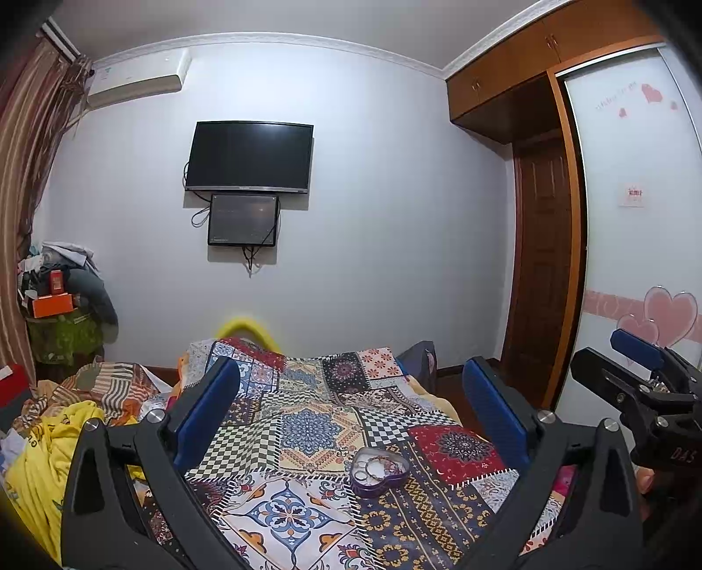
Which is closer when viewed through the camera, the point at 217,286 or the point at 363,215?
the point at 217,286

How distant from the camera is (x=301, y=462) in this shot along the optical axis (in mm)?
395

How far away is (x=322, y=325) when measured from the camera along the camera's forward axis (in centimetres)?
166.6

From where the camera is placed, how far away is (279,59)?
4.407ft

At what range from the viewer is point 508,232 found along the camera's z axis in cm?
205.9

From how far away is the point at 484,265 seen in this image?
6.606 ft

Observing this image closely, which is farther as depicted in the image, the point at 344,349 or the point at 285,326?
the point at 344,349

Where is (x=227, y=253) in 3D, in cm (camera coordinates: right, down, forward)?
(-72.2, -17.0, 144.4)

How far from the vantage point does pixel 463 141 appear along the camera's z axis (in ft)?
6.007

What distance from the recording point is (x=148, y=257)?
1286 millimetres

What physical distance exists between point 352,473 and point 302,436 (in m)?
0.145

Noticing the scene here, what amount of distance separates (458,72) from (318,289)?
79.55 inches

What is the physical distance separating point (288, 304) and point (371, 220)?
2.404ft

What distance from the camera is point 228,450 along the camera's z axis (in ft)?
1.375

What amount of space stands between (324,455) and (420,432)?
0.211 metres

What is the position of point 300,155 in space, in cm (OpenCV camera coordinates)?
(-30.1, -74.4, 143.1)

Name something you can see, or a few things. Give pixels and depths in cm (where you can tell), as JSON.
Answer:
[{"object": "TV", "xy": [250, 158], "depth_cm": 134.6}, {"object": "orange box", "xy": [53, 305]}, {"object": "wooden door", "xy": [544, 272], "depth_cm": 169.5}, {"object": "purple heart-shaped tin", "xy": [378, 472], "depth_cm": 36.6}]
